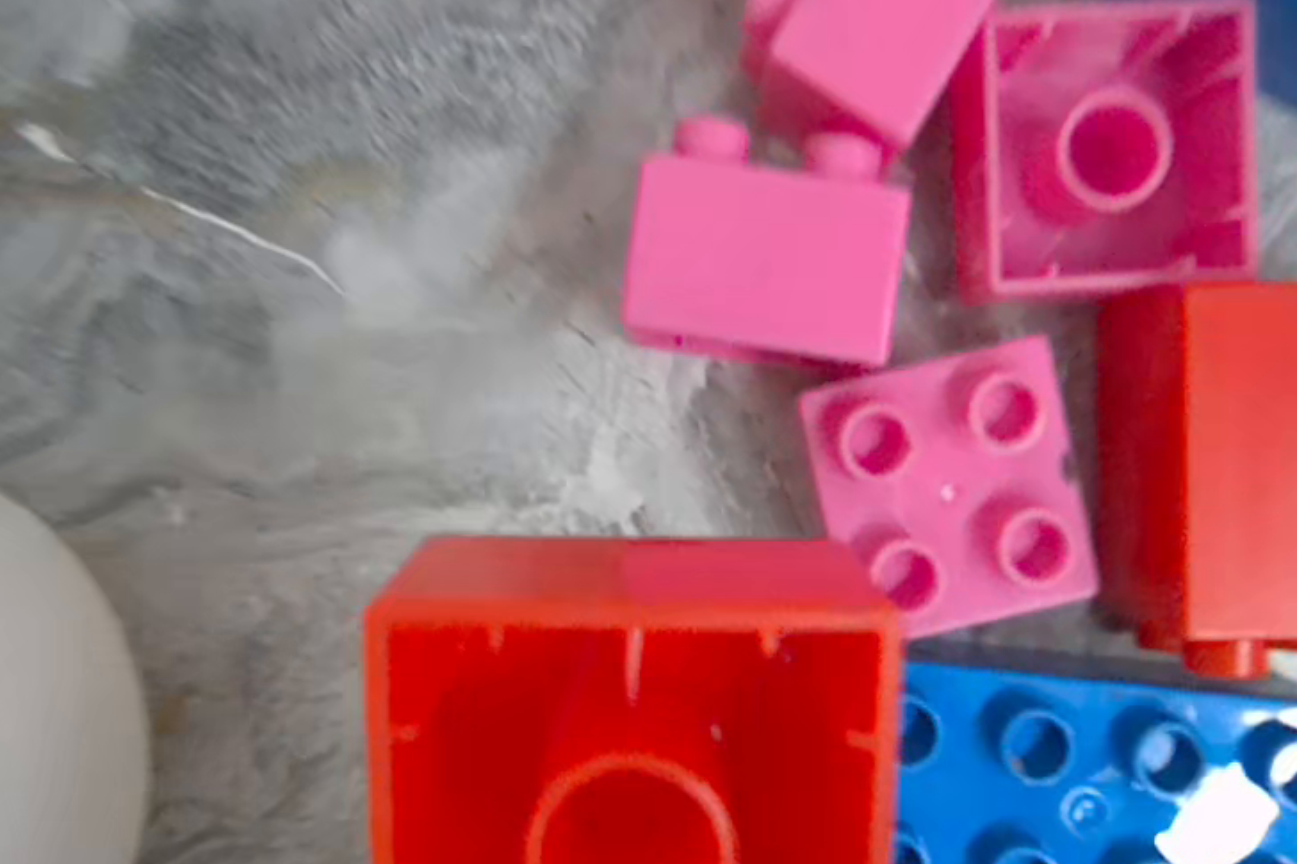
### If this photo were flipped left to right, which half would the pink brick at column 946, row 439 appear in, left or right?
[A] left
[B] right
A

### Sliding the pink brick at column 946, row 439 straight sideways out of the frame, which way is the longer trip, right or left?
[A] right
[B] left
B

